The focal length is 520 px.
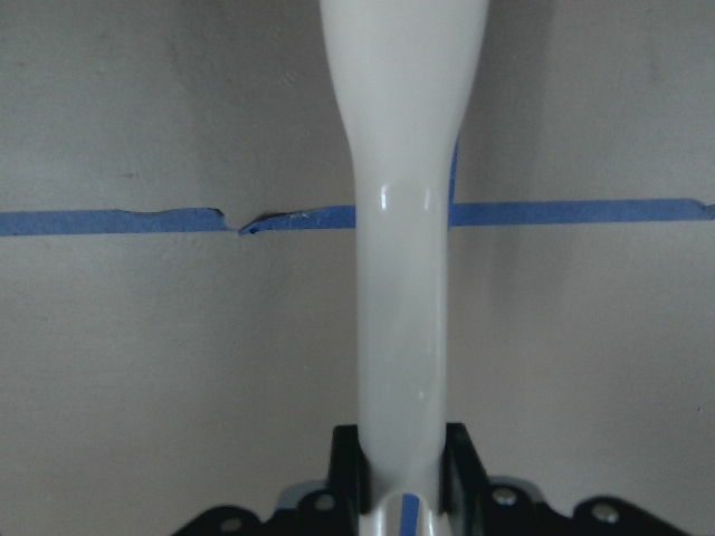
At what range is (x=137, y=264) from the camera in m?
0.208

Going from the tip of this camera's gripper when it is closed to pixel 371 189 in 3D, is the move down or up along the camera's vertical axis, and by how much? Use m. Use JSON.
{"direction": "up", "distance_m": 0.078}

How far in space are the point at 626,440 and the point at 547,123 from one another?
0.621ft

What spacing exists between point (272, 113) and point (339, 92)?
0.058m

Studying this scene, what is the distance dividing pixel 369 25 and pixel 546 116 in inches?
3.72

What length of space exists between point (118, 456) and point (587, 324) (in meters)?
0.240

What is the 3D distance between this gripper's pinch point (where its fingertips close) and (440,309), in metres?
0.053

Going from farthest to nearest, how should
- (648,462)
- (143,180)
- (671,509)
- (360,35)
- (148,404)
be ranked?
(671,509), (648,462), (148,404), (143,180), (360,35)

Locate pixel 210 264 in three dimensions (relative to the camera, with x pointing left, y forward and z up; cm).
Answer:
(6.0, 21.0, 0.2)

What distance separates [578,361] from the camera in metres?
0.248

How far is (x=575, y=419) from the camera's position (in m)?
0.269

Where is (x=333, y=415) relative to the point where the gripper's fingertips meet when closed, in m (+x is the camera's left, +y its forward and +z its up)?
(0.025, 0.099, -0.015)

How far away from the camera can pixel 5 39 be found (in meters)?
0.164

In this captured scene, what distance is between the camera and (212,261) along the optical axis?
210 millimetres

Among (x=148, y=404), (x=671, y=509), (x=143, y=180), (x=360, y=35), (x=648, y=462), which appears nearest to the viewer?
(x=360, y=35)

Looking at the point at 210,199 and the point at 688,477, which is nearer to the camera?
the point at 210,199

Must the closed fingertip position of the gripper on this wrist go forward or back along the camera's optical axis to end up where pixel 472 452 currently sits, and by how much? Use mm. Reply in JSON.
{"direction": "back", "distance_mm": 23}

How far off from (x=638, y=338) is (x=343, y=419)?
0.480ft

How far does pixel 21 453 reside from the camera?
0.858 feet

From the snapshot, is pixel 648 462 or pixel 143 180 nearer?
pixel 143 180

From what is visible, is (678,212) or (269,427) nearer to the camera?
(678,212)

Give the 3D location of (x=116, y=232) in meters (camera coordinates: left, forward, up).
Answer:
(0.094, 0.201, 0.014)

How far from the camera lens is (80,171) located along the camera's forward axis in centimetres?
18.7

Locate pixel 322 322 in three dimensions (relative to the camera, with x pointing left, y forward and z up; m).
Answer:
(0.016, 0.228, -0.023)

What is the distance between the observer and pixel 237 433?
0.859 feet

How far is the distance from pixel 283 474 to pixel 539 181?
198mm

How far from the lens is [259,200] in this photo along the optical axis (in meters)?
0.197
